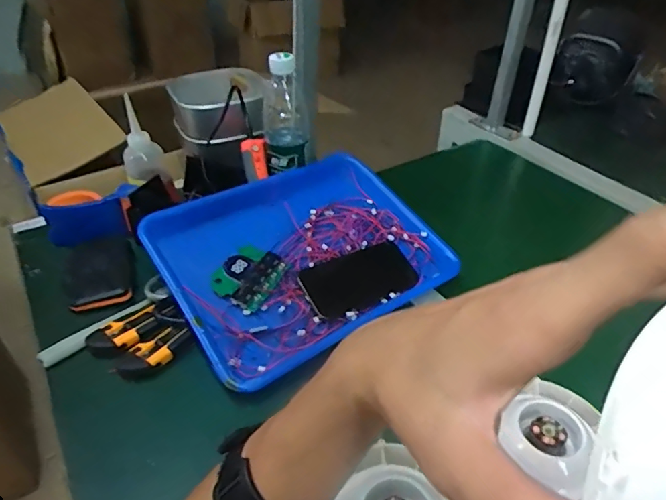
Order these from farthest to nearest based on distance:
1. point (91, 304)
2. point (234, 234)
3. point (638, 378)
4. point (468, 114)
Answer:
point (468, 114) > point (234, 234) > point (91, 304) > point (638, 378)

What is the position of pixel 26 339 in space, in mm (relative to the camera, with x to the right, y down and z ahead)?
(-1181, 344, 1940)

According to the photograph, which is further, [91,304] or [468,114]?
[468,114]

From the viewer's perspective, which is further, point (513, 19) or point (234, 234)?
point (513, 19)

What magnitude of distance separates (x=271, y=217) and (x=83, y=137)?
2.707 ft

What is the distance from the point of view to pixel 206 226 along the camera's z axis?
2.091 ft

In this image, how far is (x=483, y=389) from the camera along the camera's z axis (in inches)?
6.55

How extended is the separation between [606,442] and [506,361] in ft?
0.126

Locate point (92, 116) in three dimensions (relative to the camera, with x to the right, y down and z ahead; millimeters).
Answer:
(-564, -312, 1183)

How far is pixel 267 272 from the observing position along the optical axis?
59.7cm

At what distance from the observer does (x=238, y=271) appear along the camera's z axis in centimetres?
59.2

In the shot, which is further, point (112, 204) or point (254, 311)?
point (112, 204)

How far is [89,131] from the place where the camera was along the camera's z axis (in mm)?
1232

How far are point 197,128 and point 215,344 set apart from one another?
36.3cm

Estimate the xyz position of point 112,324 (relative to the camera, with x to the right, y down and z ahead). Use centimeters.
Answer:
(-24.4, 8.3, 55.7)

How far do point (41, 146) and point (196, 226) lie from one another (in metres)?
0.870

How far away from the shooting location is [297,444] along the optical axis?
0.238 metres

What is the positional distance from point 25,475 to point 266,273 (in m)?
0.983

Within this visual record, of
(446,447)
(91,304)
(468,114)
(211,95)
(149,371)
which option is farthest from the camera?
(468,114)

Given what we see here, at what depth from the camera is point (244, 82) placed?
2.637ft

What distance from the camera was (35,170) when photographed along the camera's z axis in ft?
4.353

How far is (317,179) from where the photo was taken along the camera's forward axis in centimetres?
69.8
